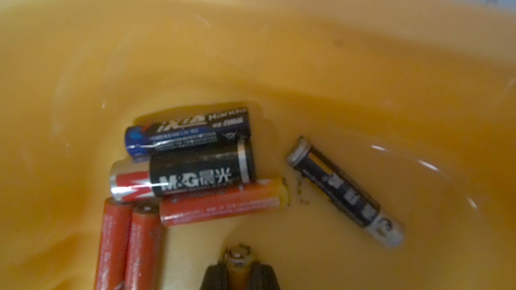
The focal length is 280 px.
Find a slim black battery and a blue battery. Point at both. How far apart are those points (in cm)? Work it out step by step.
Slim black battery: pixel (353, 201), depth ≈ 8.8 cm
Blue battery: pixel (219, 127), depth ≈ 8.9 cm
Difference across the image ≈ 4.8 cm
Depth difference = 8.9 − 8.8 = 0.1 cm
Total distance = √(difference across the image² + depth difference²) = √(4.8² + 0.1²) = 4.8 cm
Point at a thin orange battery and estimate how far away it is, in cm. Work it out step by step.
Pixel: (252, 197)
Edges: (160, 213), (287, 190)
Span in pixels = √((287 − 160)² + (213 − 190)²) = 129 px
Physical span ≈ 4.3 cm
Distance = focal length × physical span / span in pixels = 280 × 4.3 / 129 = 9.3 cm
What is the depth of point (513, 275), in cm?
8.9
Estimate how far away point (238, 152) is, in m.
0.09
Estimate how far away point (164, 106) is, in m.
0.10
